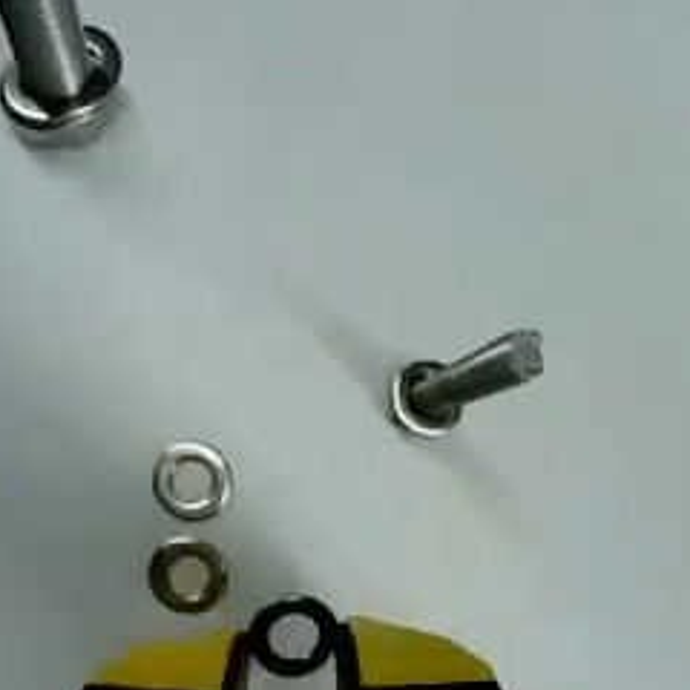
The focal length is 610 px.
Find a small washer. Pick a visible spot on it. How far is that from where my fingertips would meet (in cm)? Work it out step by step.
Where the fingertips would meet: pixel (314, 607), depth ≈ 12.8 cm
Small washer: pixel (194, 452), depth ≈ 14.9 cm
Ahead = object depth - fingertip depth = 14.9 - 12.8 = 2.1 cm
Right of the fingertips ≈ -2.9 cm
Down from the fingertips ≈ -3.2 cm
Distance = √(ahead² + right² + down²) = √(2.1² + (-2.9)² + (-3.2)²) = 4.8 cm
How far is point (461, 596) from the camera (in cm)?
14.8
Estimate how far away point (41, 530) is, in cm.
14.3
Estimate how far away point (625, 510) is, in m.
0.156
